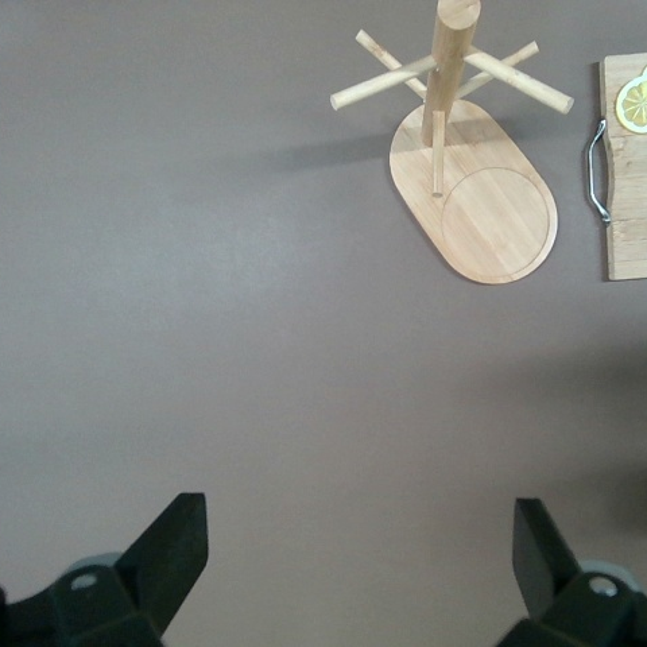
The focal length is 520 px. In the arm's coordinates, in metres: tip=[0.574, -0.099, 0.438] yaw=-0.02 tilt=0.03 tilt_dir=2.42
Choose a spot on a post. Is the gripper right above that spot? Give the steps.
Post: at (457, 39)
Going straight down, the gripper lands at: (394, 357)
Gap right in the picture ≈ 0.048 m
Gap up in the picture ≈ 0.222 m
Picture right, in the arm's axes = (cos(yaw), sin(yaw)) = (cos(-0.02), sin(-0.02)) = (1.000, -0.020)
Picture up, in the arm's axes = (-sin(yaw), cos(yaw)) = (0.020, 1.000)
Move = gap right × picture right + gap up × picture up = 0.048 × (1.000, -0.020) + 0.222 × (0.020, 1.000) = (0.052, 0.221) m
New position = tip + move = (0.574, -0.099) + (0.052, 0.221) = (0.626, 0.122) m
Distance to move = √(0.052² + 0.221²) = 0.227 m
Lined up (within 0.02 m)? 0.227 ≥ 0.02, so no
